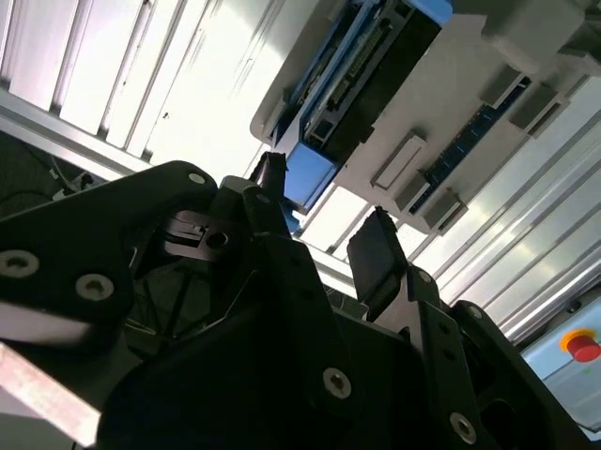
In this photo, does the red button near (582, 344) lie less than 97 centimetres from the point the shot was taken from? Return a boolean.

True

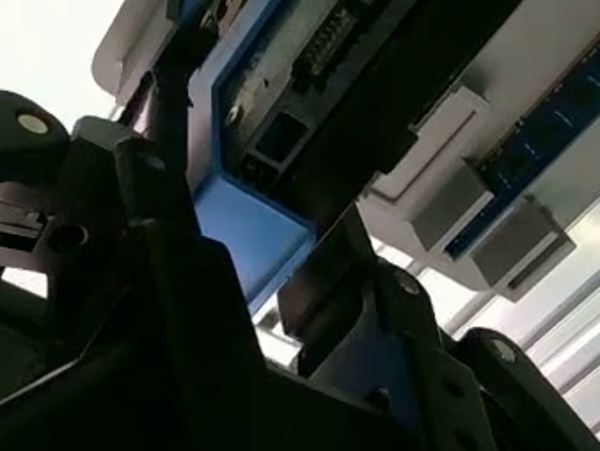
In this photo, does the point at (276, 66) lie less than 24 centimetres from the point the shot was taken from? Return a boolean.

True

